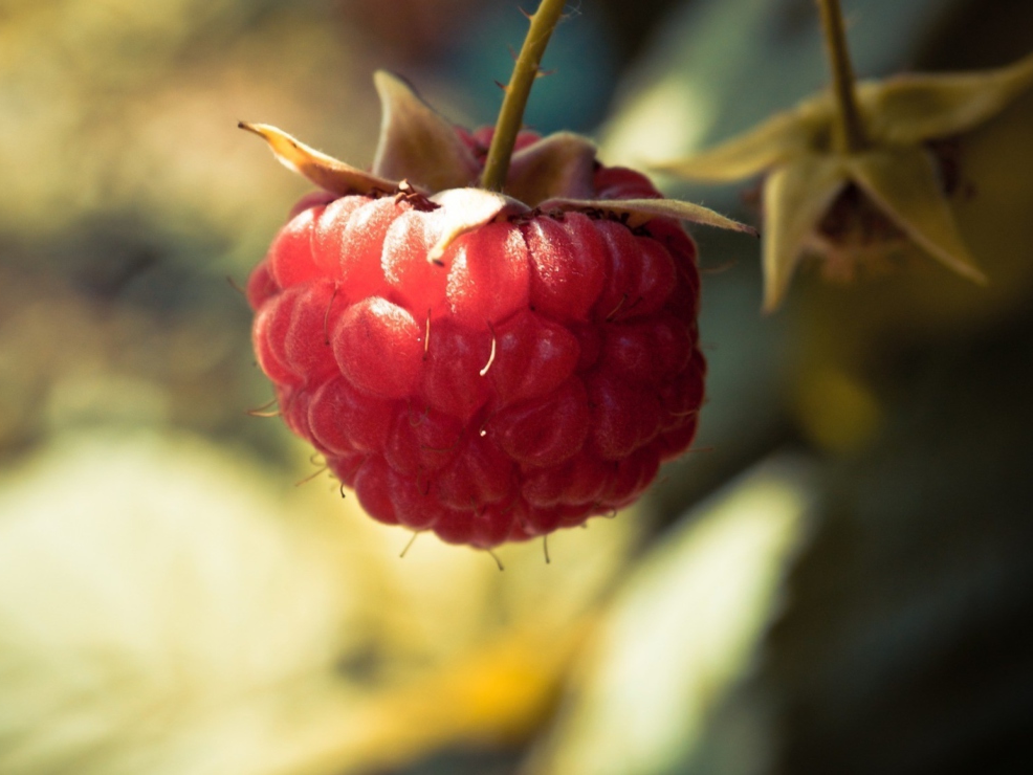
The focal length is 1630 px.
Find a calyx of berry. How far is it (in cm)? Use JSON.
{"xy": [458, 171], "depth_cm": 6.9}
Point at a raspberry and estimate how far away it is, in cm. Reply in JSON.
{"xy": [483, 357], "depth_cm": 6.2}
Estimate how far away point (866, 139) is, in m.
0.08
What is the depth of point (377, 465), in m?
0.07
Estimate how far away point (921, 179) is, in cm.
7.6
